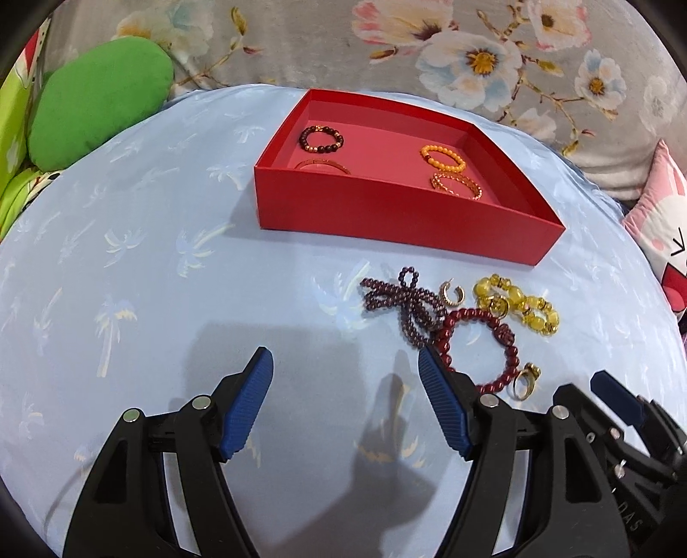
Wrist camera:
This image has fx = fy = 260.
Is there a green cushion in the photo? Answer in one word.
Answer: Yes
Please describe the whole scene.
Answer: A shallow red box with four bracelets or rings of beads in it sits on a pale blue cloth printed with palm trees. In front of it lie beaded strands in dark red and yellow, along with some small gold-coloured rings or hoops. Black gripper fingers with blue pads reach in from the bottom, and floral fabric and cushions are behind.
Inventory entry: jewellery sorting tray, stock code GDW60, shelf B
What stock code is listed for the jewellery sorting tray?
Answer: The stock code listed is GDW60.
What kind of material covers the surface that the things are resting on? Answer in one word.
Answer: Cloth
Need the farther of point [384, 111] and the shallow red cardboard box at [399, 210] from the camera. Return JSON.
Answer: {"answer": "point [384, 111]"}
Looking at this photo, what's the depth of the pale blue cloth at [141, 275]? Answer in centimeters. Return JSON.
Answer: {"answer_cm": 14.1}
